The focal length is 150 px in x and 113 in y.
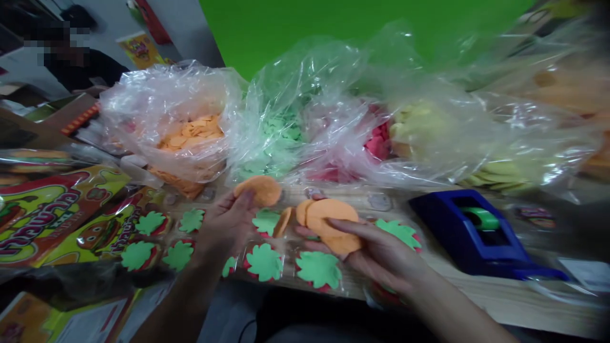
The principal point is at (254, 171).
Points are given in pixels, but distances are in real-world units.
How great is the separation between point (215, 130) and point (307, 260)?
46.7 cm

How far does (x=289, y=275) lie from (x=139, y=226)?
366 millimetres

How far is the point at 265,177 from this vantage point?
177 millimetres

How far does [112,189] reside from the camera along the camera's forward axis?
1.008 feet

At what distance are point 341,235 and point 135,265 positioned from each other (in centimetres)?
40.9

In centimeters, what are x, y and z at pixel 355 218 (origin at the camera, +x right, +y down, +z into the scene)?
(12.1, 7.5, 17.9)

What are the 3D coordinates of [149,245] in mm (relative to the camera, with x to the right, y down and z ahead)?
(-238, 222, 337)

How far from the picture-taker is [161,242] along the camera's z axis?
34.0cm

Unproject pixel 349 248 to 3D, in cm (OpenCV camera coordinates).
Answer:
(11.3, 12.2, 17.6)

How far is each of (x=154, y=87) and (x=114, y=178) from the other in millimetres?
380

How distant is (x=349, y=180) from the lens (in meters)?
0.314

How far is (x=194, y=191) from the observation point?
409 mm

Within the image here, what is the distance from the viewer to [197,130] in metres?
0.480

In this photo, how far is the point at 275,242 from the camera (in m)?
0.295

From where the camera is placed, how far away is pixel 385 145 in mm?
350

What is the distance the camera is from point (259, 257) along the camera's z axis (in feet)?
0.889
